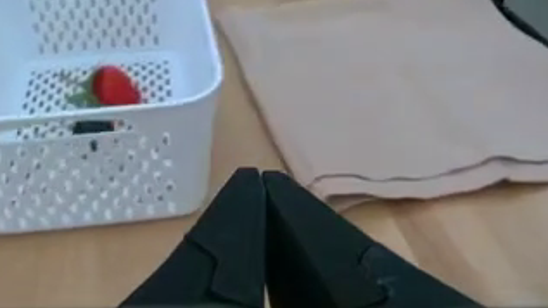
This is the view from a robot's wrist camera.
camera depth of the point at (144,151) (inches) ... 9.9
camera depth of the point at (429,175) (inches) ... 12.9
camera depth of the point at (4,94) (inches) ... 13.9
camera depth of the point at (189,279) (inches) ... 2.6
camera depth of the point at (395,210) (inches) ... 12.3
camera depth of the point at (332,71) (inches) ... 15.9
